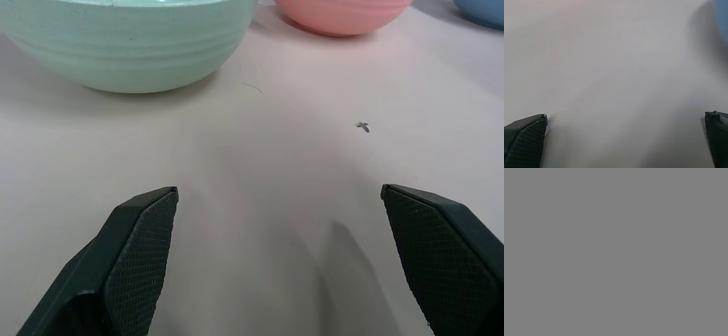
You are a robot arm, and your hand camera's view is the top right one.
**Question:** Which of the surface at x=685, y=20 and the surface at x=507, y=136 is at the greater distance from the camera?
**Answer:** The surface at x=685, y=20, by depth.

**Question:** Can you tell how far the surface at x=593, y=109 is from the camera in centimeters?
**Answer:** 11.4cm or so.

**Question:** Depth ordering question: the surface at x=608, y=158 in front of the surface at x=711, y=80 relative to the camera? Return a boolean.
**Answer:** true

**Question:** Depth to the surface at x=699, y=128, please. Measure in centimeters.
**Answer:** It's about 10.6cm away.

**Question:** What's the depth of the surface at x=584, y=124 in this frame in centimeters?
**Answer:** 10.8cm.

